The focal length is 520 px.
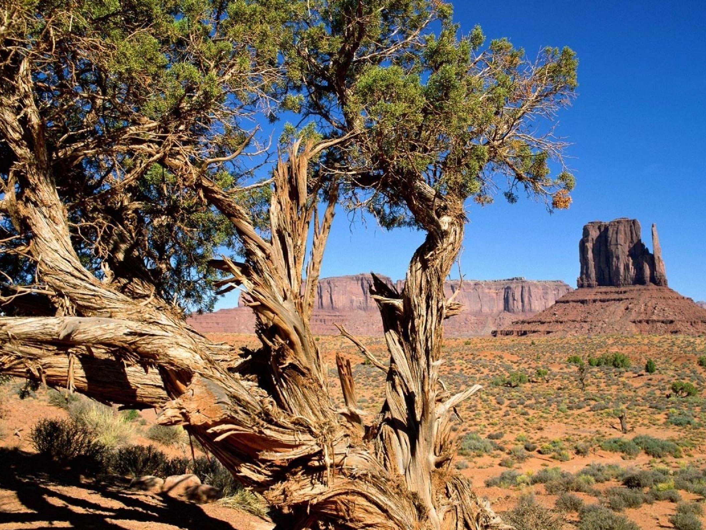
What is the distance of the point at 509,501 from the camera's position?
13768 millimetres

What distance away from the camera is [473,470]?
18106 mm

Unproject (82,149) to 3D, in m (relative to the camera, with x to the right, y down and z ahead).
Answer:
(-2.47, -1.06, 4.84)

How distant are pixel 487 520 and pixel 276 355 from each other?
2849 millimetres

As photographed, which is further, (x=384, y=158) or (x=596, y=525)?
(x=596, y=525)

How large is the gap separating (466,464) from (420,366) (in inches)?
591

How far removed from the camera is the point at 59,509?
5.58 metres

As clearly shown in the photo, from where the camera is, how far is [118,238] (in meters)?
5.42

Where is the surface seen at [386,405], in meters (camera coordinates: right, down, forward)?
(0.35, 1.45, 5.35)

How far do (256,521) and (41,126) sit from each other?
584 cm

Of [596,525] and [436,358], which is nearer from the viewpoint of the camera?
[436,358]

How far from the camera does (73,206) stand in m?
4.93

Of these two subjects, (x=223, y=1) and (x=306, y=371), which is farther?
(x=223, y=1)

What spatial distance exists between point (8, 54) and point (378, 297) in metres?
4.11

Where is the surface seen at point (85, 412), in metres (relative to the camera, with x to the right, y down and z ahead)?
(-6.34, 3.50, 12.56)

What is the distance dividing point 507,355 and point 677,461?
1559 inches

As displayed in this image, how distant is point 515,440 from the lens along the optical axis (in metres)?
22.2

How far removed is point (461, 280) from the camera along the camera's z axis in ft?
17.4

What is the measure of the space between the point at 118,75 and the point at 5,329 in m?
3.23

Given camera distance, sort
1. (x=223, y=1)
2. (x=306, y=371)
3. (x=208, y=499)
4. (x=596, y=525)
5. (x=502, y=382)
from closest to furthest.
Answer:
(x=306, y=371)
(x=223, y=1)
(x=208, y=499)
(x=596, y=525)
(x=502, y=382)

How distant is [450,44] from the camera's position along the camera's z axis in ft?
19.9

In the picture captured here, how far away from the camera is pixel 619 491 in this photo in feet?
45.5

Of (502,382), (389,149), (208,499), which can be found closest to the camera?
(389,149)
